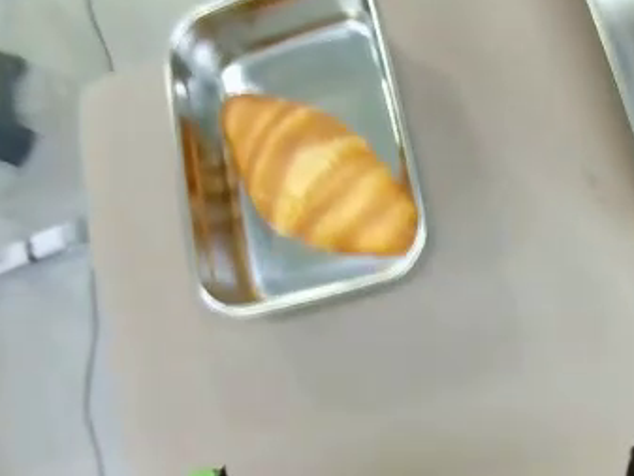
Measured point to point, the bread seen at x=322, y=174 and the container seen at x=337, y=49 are 0.099 m apart.
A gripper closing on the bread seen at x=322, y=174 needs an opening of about 0.067 m.
